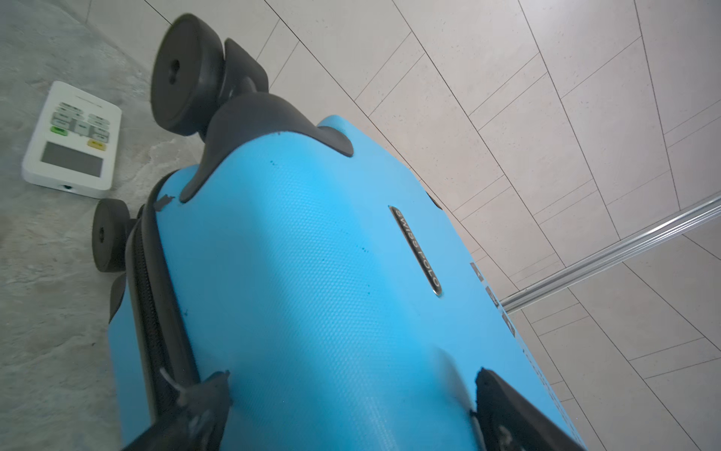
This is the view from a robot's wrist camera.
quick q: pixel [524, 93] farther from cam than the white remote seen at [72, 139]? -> yes
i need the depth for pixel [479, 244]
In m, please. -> Pixel [479, 244] sits 0.697 m from the camera.
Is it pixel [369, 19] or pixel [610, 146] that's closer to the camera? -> Of pixel [369, 19] and pixel [610, 146], nearest the camera position is pixel [369, 19].
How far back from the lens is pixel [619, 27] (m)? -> Pixel [619, 27] sits 0.414 m from the camera.
